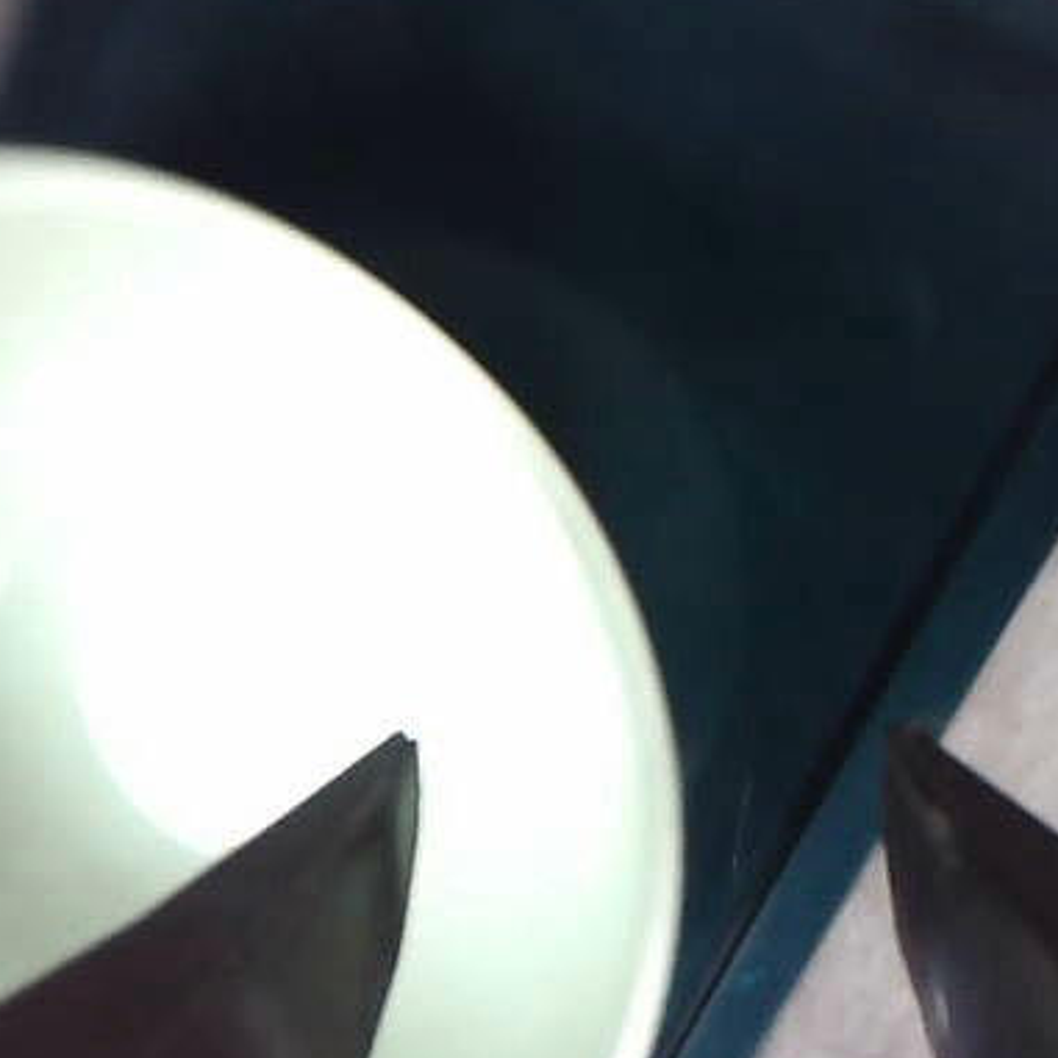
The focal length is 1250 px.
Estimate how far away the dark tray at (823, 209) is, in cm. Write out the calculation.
True span ≈ 16.1 cm
Opposite edges: (16, 52), (995, 632)
Apparent span = √((995 − 16)² + (632 − 52)²) = 1138 px
Distance = focal length × true span ÷ apparent span = 1250 × 16.1 ÷ 1138 = 17.7 cm
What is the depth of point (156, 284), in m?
0.133
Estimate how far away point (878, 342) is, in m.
0.171
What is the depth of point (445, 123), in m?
0.175
